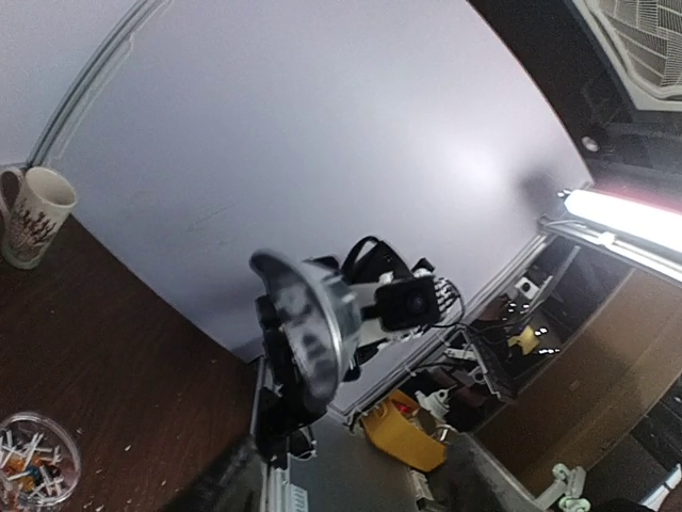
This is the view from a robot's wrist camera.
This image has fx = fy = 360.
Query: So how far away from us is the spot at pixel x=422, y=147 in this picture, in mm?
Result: Looks like 714 mm.
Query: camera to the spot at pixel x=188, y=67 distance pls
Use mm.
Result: Somewhere near 602 mm.
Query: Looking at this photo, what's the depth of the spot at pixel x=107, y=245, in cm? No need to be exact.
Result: Around 69 cm.
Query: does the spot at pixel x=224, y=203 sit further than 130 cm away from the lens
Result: No.
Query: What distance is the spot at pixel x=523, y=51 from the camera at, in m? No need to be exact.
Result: The spot at pixel x=523, y=51 sits about 2.09 m away.
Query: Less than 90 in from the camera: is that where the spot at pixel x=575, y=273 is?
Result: No.
